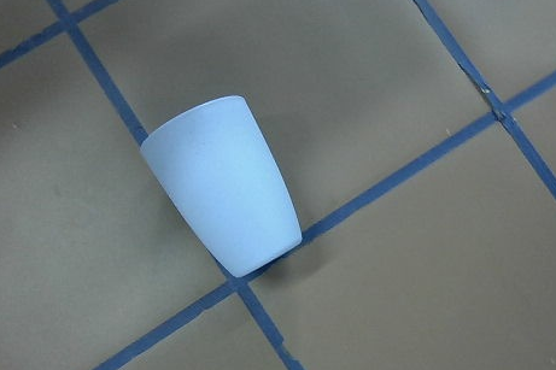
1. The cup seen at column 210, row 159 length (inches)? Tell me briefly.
Looks like 4.2 in.
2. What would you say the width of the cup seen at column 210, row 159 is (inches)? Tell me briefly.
Close to 2.7 in.
